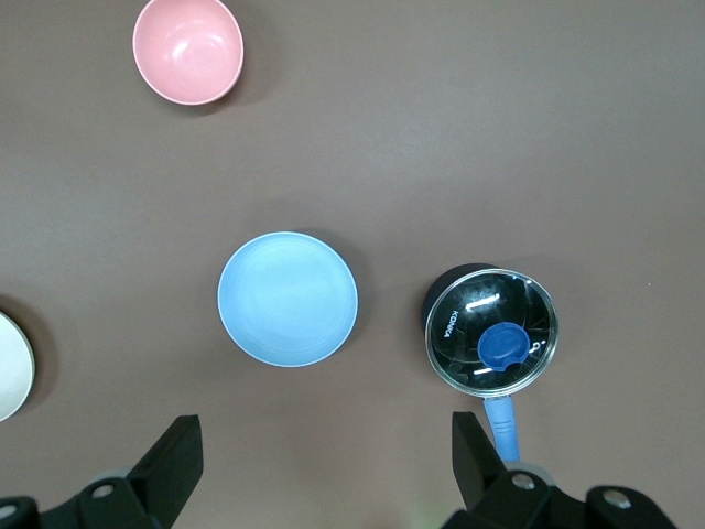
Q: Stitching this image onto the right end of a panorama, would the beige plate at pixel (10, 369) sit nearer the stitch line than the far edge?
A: Yes.
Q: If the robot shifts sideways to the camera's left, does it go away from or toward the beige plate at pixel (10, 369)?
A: Toward.
